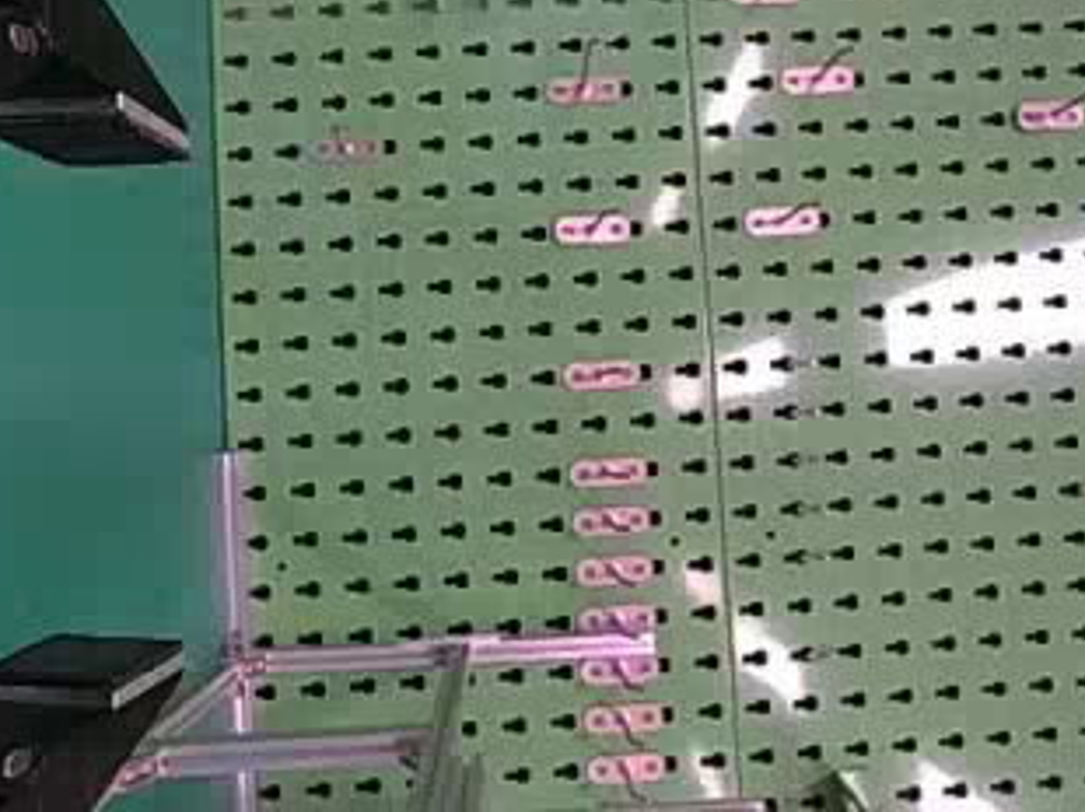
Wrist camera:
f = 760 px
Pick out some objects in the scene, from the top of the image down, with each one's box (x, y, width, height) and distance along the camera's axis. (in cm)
- pink pegboard hook: [564, 360, 80, 32]; 76.0 cm
- pink pegboard hook: [570, 458, 81, 32]; 75.6 cm
- pink pegboard hook: [574, 508, 80, 31]; 75.4 cm
- pink pegboard hook: [574, 556, 84, 32]; 75.2 cm
- pink pegboard hook: [581, 658, 81, 32]; 74.9 cm

